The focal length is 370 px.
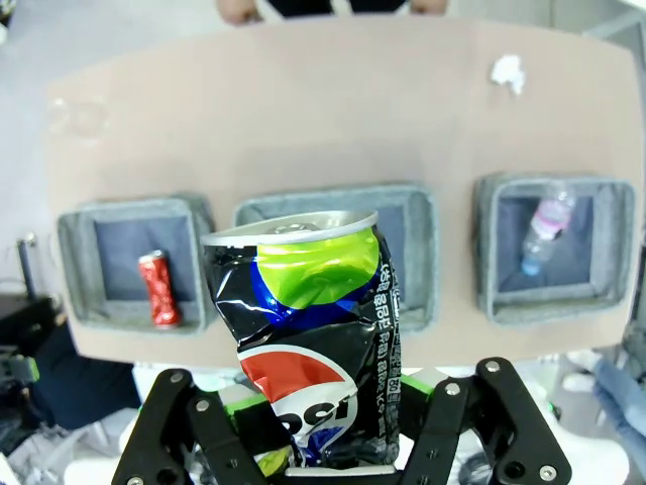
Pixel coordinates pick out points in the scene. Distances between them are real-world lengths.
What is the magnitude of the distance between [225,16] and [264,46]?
110mm

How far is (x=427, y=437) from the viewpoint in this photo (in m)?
0.08

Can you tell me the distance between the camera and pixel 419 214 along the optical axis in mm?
555

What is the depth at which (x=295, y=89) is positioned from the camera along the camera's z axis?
0.55 metres

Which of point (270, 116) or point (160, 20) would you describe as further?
point (160, 20)

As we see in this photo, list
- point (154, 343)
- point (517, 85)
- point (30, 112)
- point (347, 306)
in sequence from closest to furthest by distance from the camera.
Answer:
point (347, 306) → point (517, 85) → point (154, 343) → point (30, 112)

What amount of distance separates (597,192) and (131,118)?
2.738 feet

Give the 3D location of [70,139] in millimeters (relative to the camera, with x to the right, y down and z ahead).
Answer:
(-496, -219, 594)

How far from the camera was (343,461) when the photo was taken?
0.332 feet

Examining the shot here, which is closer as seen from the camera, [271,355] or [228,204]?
[271,355]

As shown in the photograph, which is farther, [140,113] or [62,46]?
[62,46]

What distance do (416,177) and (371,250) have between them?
19.44 inches

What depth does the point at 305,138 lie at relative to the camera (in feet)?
1.84

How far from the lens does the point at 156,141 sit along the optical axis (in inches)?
22.88

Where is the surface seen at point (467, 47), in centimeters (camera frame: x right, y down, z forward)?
(23.5, -32.5, 50.3)

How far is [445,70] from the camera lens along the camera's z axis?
516mm

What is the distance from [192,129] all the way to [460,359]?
0.61 m

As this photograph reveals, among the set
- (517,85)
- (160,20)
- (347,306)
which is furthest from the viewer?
(160,20)

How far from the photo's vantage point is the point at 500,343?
23.79 inches

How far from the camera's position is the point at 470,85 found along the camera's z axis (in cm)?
51.7

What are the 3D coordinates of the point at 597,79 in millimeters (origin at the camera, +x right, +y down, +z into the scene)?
(497, -309, 482)

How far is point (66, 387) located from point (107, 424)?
727 mm

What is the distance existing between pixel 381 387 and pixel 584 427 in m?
2.28
